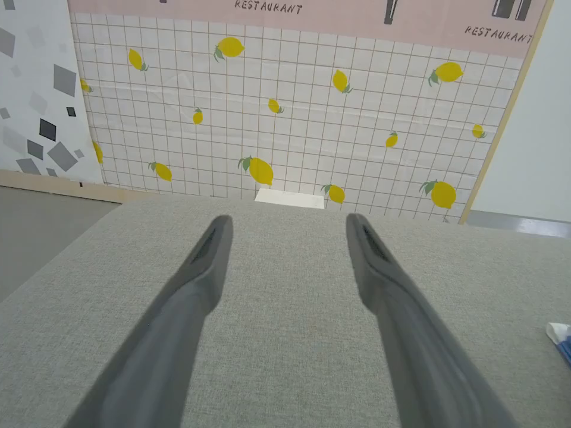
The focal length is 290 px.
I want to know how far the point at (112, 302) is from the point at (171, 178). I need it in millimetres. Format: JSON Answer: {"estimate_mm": 782}
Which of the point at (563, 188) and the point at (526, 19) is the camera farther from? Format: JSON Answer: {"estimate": "point at (563, 188)"}
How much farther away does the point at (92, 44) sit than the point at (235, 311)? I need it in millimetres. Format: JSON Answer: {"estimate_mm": 517}
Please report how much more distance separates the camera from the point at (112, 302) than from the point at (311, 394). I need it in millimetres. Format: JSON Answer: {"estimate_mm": 57}
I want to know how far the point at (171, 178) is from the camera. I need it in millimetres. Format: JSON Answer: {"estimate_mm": 979}
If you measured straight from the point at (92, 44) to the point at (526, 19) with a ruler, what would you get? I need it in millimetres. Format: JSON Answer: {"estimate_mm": 1148}
